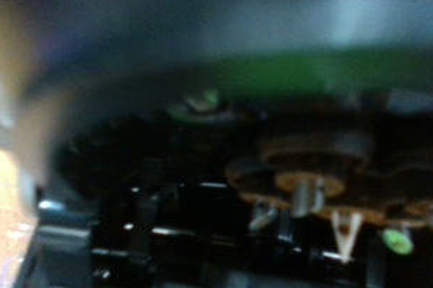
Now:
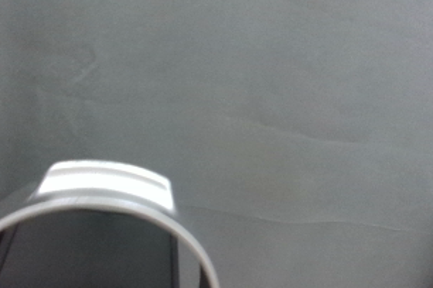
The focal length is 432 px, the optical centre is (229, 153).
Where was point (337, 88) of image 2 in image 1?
out of view
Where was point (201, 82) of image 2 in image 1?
out of view
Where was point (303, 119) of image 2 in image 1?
out of view
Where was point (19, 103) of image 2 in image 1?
out of view
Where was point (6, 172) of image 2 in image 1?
out of view
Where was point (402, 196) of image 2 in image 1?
out of view
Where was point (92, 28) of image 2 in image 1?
out of view
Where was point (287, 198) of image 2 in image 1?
out of view
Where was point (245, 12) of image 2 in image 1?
out of view
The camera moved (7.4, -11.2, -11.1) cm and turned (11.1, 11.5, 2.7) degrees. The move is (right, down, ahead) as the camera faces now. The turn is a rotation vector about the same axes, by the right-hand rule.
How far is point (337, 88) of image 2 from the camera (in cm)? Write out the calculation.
In image 1: out of view, so can't triangulate
Estimated depth ~ 51.8 cm
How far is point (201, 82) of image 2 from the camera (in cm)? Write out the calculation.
In image 1: out of view, so can't triangulate
Estimated depth ~ 47.5 cm
